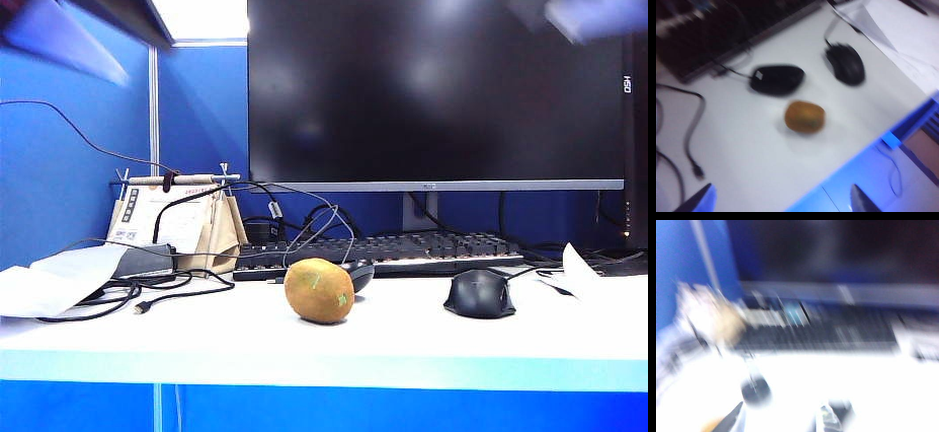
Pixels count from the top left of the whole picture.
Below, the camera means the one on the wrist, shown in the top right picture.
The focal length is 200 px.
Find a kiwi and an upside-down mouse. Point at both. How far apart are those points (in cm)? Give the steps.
Kiwi: pixel (805, 116), depth ≈ 30.7 cm
Upside-down mouse: pixel (776, 79), depth ≈ 37.6 cm
Gap across the image ≈ 8.5 cm
Depth gap = 37.6 - 30.7 = 6.9 cm
Distance = √(gap across the image² + depth gap²) = √(8.5² + 6.9²) = 10.9 cm
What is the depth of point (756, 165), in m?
0.321
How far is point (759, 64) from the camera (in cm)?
44.4
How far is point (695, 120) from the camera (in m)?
0.361
